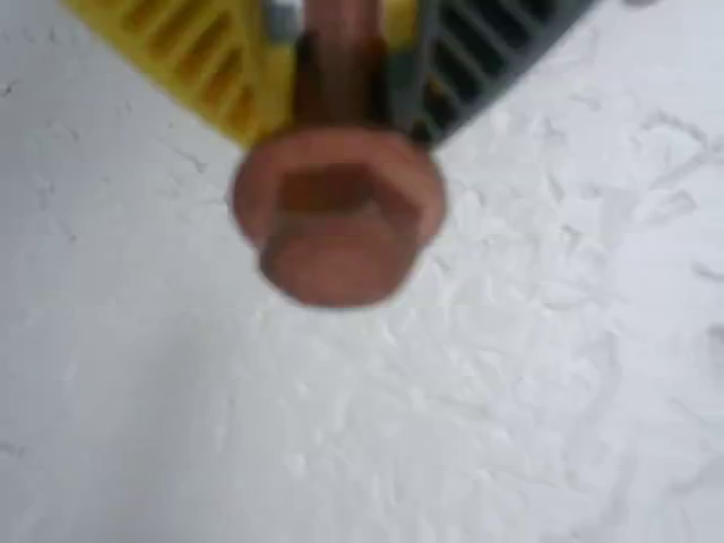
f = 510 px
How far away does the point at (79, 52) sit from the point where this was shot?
About 17.7 centimetres.
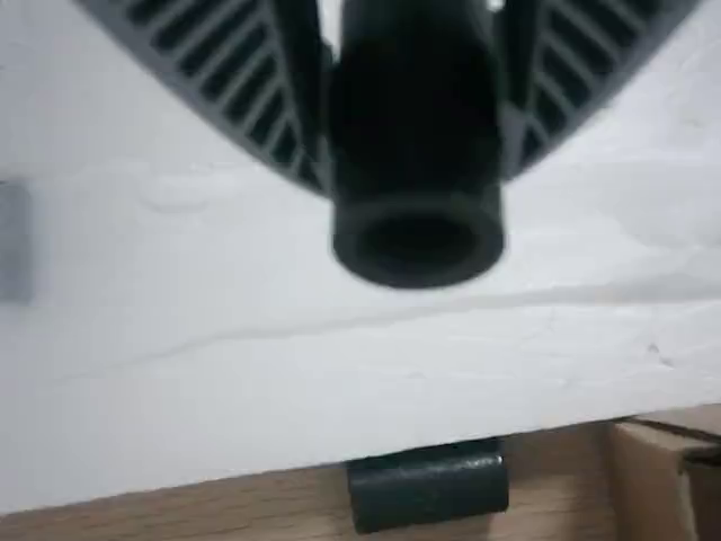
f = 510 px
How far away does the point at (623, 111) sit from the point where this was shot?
About 20.2 centimetres.
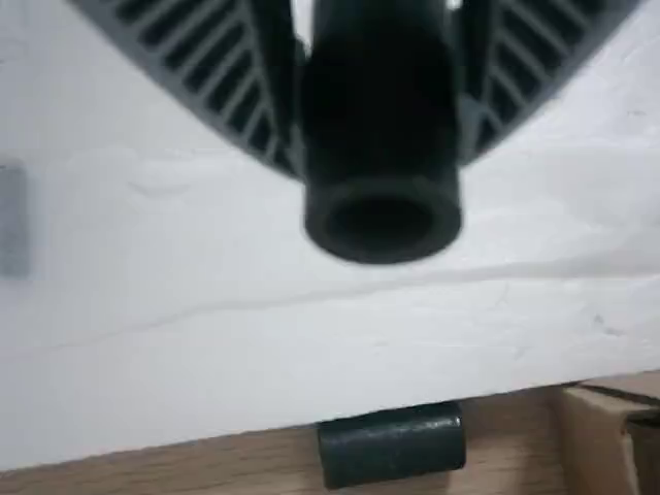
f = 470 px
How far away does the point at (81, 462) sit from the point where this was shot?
About 28.5 centimetres.
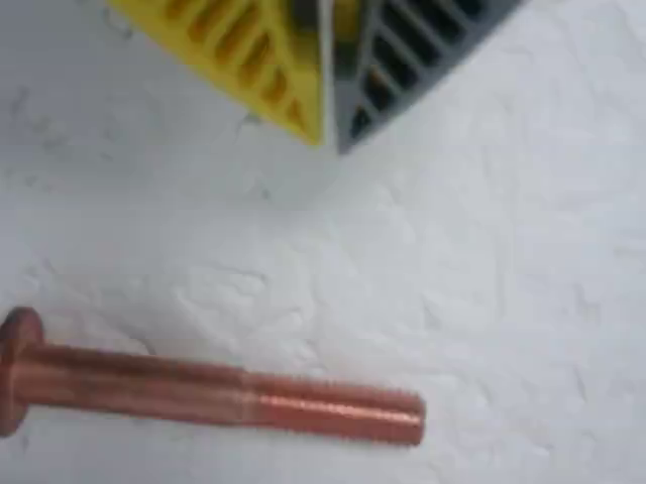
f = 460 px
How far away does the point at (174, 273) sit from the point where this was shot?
About 12.7 centimetres.
